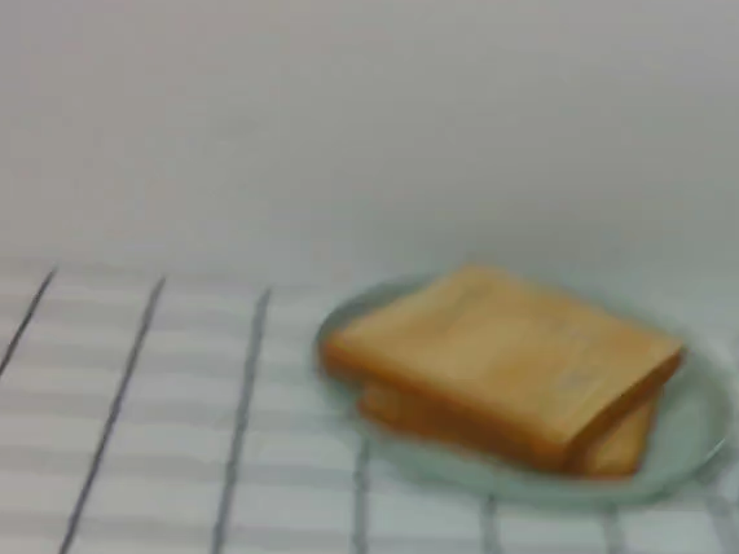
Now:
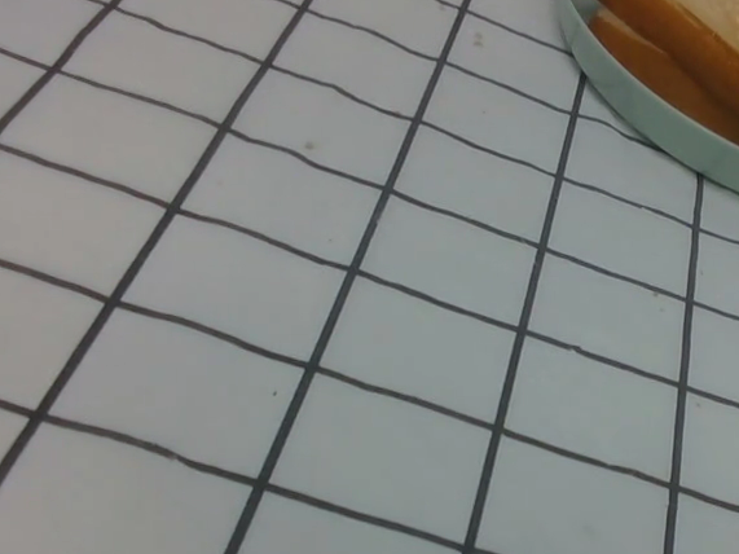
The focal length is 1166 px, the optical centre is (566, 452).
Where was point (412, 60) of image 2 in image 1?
[210, 472]
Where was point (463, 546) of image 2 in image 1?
out of view
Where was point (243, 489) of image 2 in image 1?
out of view
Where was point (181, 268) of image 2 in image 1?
out of view
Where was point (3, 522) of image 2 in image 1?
out of view
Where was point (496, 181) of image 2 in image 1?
out of view
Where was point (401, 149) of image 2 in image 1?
out of view
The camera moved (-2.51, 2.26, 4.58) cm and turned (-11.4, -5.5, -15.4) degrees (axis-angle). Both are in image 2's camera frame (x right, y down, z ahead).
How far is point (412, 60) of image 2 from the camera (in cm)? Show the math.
Match in image 1: (210, 472)
Lens distortion: small
With the camera's turn undone = (210, 472) rotated by (11.4, 5.5, 15.4) degrees = (360, 161)
Shift in y = 161 - 60 = 101 px
Pixels from centre = 161 - 452 = -291 px
Depth = (focal length · move down - pixels from centre · move ahead) / shift = (1166 · 2.26 - (-291) · 4.58) / 101 = (2635.16 - (-1332.78)) / 101 = 3967.94 / 101 = 39.3 cm
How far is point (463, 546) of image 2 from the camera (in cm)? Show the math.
Match in image 1: out of view, so can't triangulate
Depth by eye ≈ 26.1 cm
